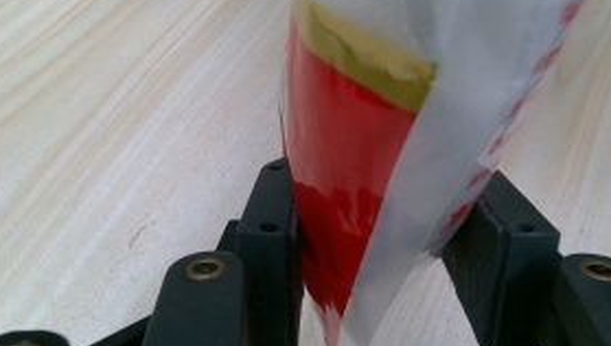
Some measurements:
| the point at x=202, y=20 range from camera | 221 millimeters. |
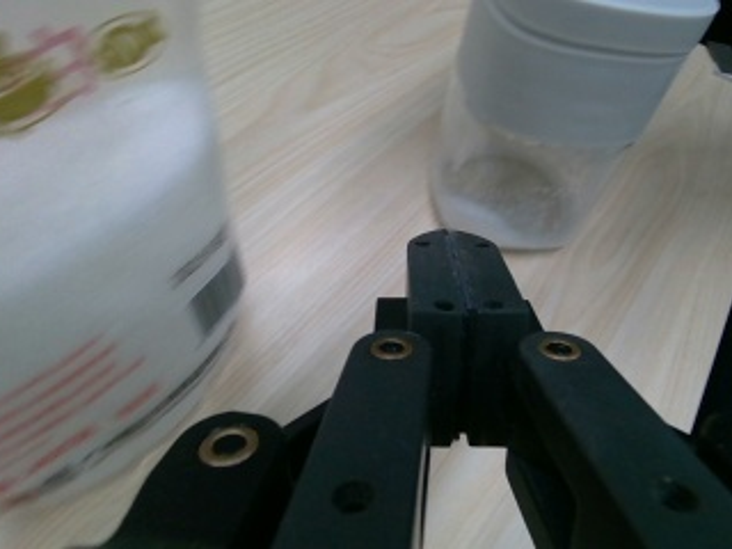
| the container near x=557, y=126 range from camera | 178 millimeters. |
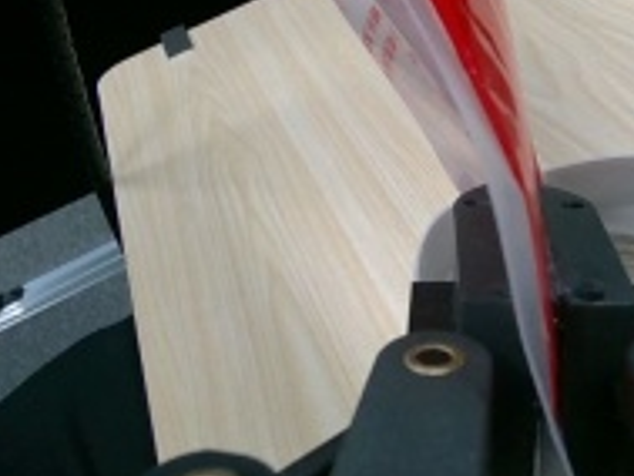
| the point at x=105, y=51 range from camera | 1263 millimeters. |
